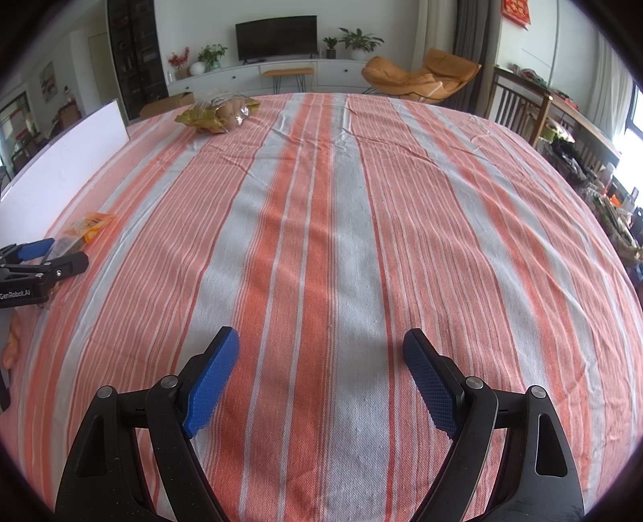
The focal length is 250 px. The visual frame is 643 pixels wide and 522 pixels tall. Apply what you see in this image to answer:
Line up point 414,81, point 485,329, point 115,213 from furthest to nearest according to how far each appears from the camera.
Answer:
1. point 414,81
2. point 115,213
3. point 485,329

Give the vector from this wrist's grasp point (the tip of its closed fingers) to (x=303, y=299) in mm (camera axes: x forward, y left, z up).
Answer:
(4, 9, 18)

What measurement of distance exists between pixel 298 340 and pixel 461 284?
0.343 feet

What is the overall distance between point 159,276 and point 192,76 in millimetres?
3179

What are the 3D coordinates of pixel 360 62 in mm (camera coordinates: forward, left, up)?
(1857, -427, 2073)

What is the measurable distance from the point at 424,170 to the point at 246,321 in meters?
0.21

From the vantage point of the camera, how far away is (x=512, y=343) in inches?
4.33

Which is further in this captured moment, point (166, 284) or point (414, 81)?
point (414, 81)

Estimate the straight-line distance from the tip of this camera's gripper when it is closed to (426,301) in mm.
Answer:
63

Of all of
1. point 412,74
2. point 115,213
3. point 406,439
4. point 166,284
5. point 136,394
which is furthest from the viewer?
point 412,74

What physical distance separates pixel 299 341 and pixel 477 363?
97 millimetres

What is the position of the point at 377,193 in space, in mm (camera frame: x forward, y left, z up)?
(191, -48, 59)

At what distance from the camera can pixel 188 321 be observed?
124 millimetres

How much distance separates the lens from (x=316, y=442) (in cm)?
8.9

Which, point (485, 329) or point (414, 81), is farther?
point (414, 81)

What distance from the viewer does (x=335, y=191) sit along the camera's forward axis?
0.19 metres

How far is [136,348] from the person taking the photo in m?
0.11

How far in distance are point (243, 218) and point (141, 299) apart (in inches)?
3.70

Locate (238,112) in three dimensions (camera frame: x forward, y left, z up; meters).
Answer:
(0.281, 0.110, 0.213)

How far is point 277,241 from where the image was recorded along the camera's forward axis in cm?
16.0

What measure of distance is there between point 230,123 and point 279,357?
0.30 meters

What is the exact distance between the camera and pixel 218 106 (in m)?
0.25

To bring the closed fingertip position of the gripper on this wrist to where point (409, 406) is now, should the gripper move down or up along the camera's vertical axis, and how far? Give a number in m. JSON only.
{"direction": "down", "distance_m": 0.029}

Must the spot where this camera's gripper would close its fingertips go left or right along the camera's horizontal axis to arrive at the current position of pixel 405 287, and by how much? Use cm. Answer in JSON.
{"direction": "right", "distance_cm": 4.9}

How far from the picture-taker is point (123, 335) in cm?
11.6

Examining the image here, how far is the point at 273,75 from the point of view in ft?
6.17
